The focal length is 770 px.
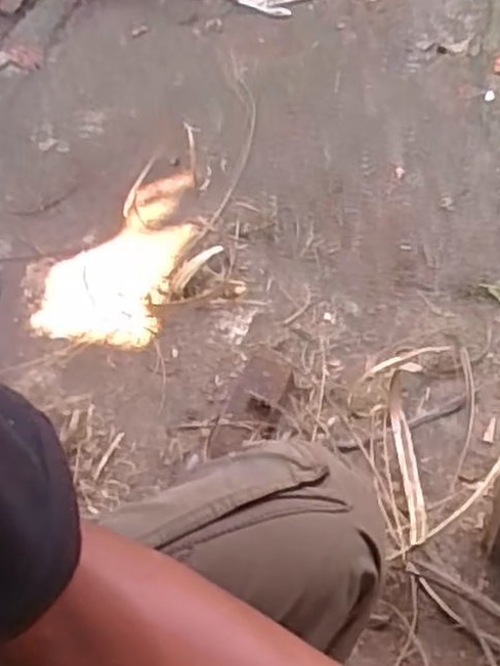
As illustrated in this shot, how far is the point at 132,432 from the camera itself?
3.201ft

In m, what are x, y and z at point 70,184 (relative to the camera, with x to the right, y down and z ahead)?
(-0.299, -0.249, 1.314)

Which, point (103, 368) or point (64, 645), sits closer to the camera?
point (64, 645)

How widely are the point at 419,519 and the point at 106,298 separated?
551 mm

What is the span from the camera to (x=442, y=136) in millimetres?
1258

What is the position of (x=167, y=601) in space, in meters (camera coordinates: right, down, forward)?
(-0.035, 0.116, 0.342)

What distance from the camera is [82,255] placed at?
3.859 ft

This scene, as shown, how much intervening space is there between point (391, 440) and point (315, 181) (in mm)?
469

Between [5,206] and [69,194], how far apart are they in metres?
0.101

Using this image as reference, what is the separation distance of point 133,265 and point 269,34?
2.128 feet

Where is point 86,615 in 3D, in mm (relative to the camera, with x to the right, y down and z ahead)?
(-67, 118, 332)

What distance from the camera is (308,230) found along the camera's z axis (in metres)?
1.164

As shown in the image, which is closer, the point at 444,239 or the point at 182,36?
the point at 444,239

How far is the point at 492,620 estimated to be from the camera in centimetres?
77.6

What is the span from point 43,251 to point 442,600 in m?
0.765

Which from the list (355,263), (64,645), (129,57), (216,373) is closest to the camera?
(64,645)

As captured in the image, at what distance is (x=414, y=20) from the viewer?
1.473 metres

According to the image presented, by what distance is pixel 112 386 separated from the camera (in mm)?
1033

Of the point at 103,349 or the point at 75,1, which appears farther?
the point at 75,1

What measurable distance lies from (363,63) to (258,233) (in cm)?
48.0

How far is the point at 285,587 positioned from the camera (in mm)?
419

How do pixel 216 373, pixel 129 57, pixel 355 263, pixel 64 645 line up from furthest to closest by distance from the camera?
pixel 129 57 > pixel 355 263 > pixel 216 373 > pixel 64 645

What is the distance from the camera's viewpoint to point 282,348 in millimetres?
1018
